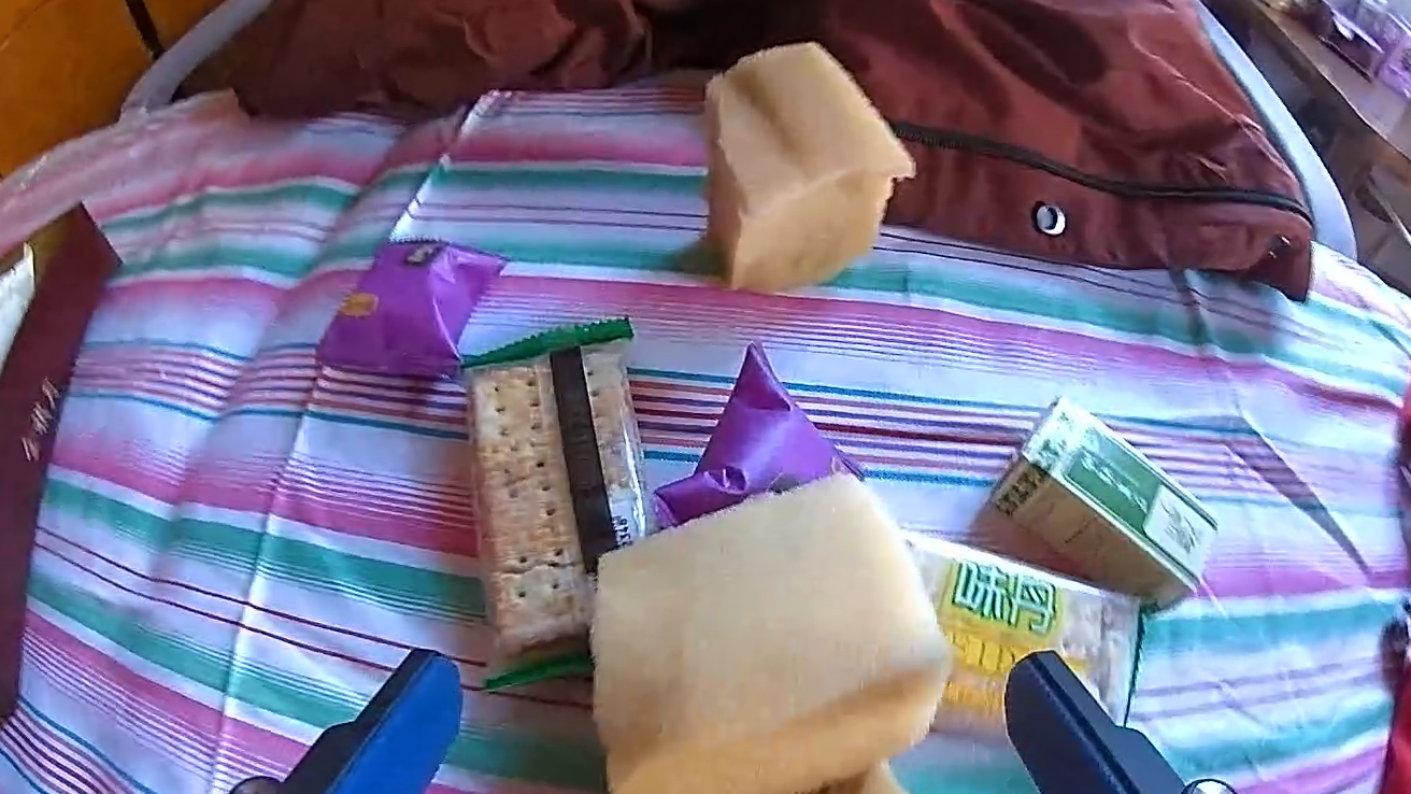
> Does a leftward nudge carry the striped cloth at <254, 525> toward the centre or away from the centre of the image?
Away from the centre.
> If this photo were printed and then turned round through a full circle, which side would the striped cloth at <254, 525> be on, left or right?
Left.
